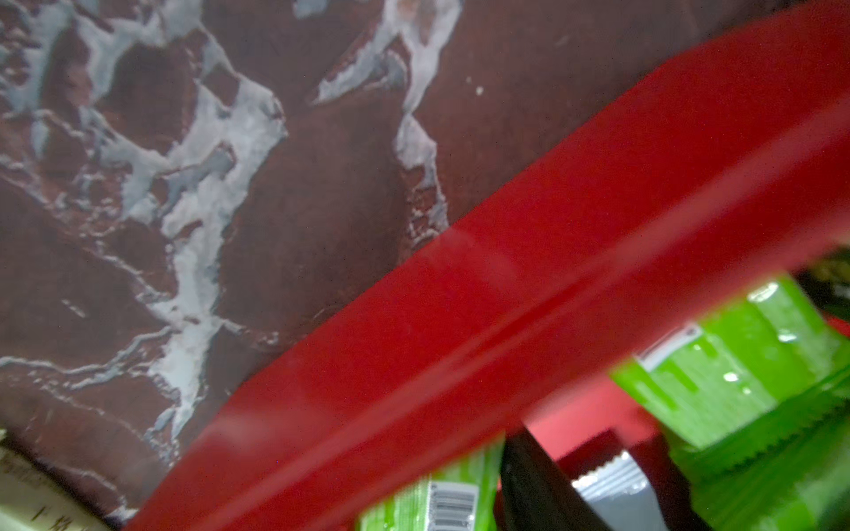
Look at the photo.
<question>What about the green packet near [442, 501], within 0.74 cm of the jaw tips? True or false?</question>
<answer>false</answer>
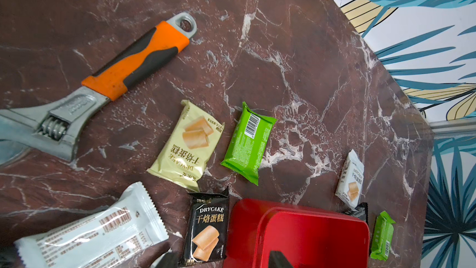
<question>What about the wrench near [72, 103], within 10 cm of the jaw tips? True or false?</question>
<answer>false</answer>
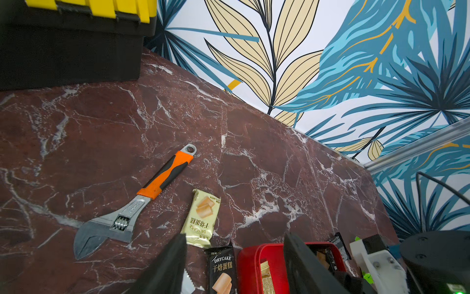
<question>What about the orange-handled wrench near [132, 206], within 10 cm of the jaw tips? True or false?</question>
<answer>false</answer>
